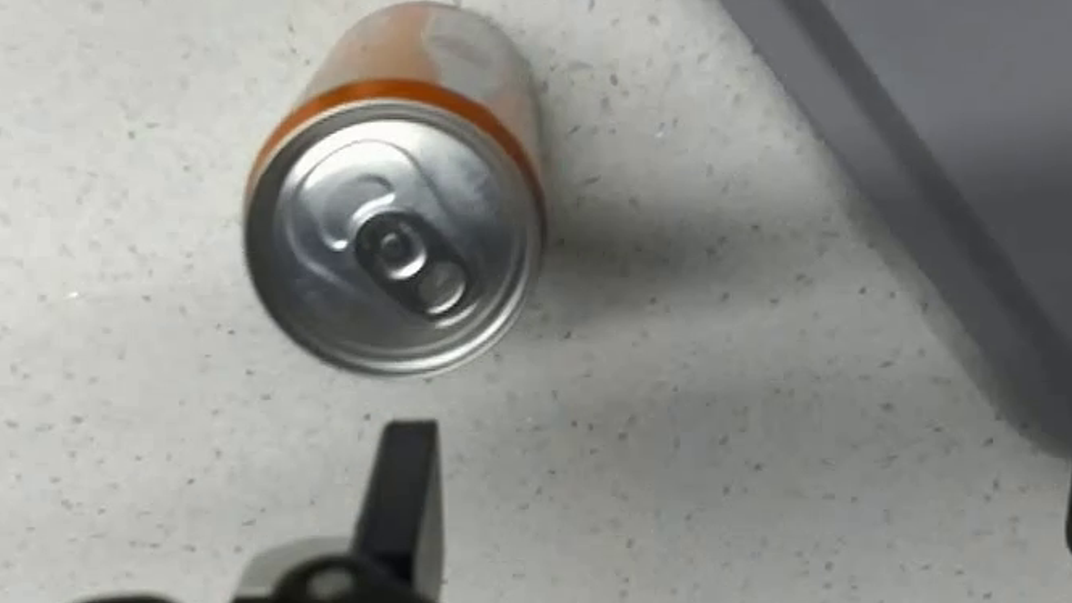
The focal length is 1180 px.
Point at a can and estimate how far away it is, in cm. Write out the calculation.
Position in the image: (392, 182)
Endpoints: (247, 196), (540, 182)
Apparent size = sqrt((540 - 247)**2 + (196 - 182)**2) = 293 px
Actual size ~ 5.2 cm
Distance from the camera = focal length * actual size / apparent size = 1180 * 5.2 / 293 = 20.9 cm
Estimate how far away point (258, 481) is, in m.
0.350
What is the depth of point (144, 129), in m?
0.307
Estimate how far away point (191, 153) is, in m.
0.310
